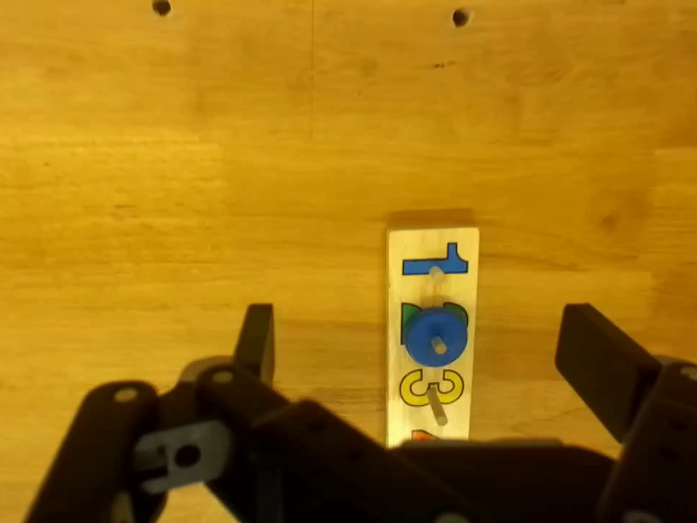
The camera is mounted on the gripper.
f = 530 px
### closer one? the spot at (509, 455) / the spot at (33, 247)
the spot at (509, 455)

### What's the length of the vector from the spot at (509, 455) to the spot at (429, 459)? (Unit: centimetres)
about 1.5 centimetres

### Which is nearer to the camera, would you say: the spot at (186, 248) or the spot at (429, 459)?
the spot at (429, 459)

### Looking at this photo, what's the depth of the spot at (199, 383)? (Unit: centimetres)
about 11.0 centimetres

